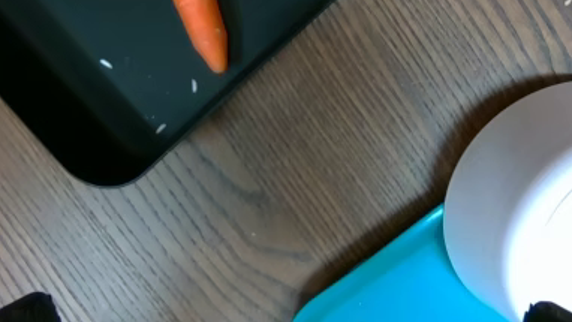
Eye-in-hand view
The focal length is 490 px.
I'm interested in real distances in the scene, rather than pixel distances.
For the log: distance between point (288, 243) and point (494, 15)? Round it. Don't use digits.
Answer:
Fifteen centimetres.
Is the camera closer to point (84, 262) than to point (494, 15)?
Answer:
Nope.
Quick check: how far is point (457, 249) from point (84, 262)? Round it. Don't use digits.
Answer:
Nineteen centimetres.
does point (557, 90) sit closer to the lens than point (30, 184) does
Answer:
Yep.
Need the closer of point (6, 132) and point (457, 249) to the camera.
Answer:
Point (457, 249).
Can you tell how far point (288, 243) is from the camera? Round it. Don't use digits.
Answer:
Twenty-five centimetres.
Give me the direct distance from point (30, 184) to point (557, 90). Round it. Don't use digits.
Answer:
Twenty-six centimetres.
